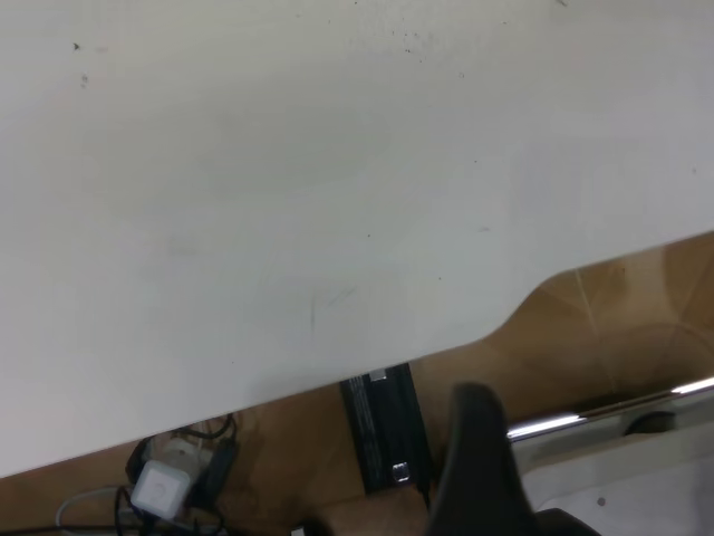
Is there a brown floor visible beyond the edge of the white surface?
Yes, there is.
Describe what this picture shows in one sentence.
A large, empty white surface with small dark marks fills most of the view, with a brown floor, cables and a long black device visible past its edge.
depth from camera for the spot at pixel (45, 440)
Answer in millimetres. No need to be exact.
387 mm
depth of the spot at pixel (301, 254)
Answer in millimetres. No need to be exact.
397 mm
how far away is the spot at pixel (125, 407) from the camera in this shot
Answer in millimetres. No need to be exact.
389 mm
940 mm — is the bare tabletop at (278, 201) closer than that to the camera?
yep
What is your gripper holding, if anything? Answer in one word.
Nothing
